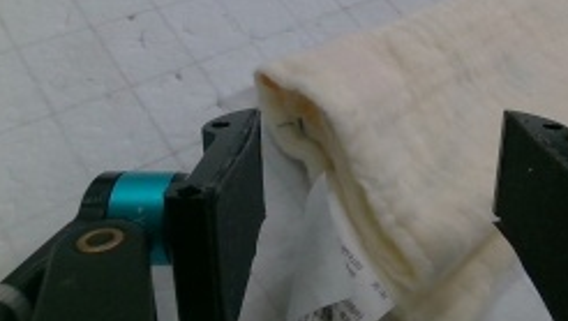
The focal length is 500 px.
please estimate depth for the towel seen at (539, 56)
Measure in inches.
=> 6.2 in
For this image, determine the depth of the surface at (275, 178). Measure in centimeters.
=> 13.3 cm
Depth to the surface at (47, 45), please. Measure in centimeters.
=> 14.0 cm
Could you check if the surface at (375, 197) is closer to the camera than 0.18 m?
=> yes
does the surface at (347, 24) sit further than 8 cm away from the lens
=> yes
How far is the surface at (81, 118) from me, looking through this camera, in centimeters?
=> 13.1 cm
